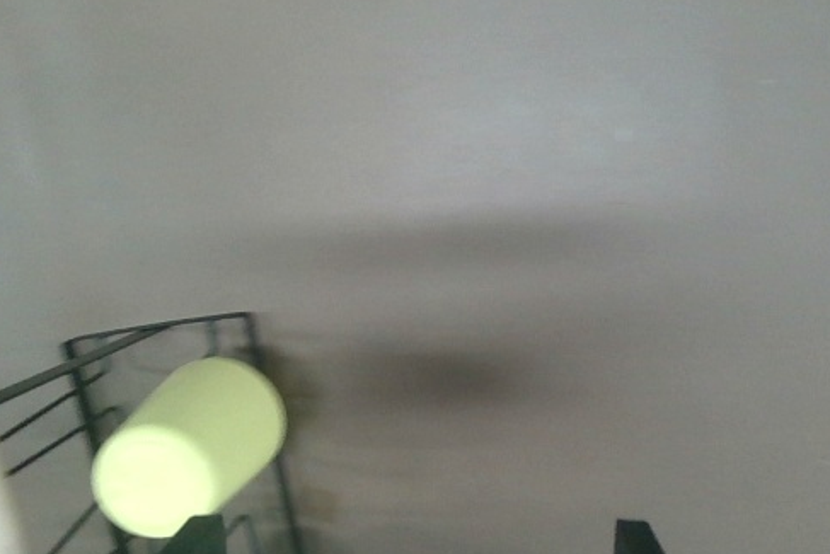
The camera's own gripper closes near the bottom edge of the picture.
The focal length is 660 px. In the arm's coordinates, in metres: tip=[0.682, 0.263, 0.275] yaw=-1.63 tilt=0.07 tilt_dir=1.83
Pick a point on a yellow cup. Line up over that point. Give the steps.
Yellow cup: at (207, 428)
Where the gripper would land: (477, 326)
Gap right in the image ≈ -0.131 m
Gap up in the image ≈ -0.030 m
Image right, in the arm's axes = (cos(yaw), sin(yaw)) = (cos(-1.63), sin(-1.63)) = (-0.059, -0.998)
Image up, in the arm's axes = (-sin(yaw), cos(yaw)) = (0.998, -0.059)
Move = gap right × image right + gap up × image up = -0.131 × (-0.059, -0.998) + (-0.030) × (0.998, -0.059) = (-0.022, 0.133) m
Target = tip + move = (0.682, 0.263) + (-0.022, 0.133) = (0.660, 0.396) m
Length of the move = √((-0.022)² + 0.133²) = 0.135 m
Already lined up (within 0.02 m)? 0.135 ≥ 0.02, so no
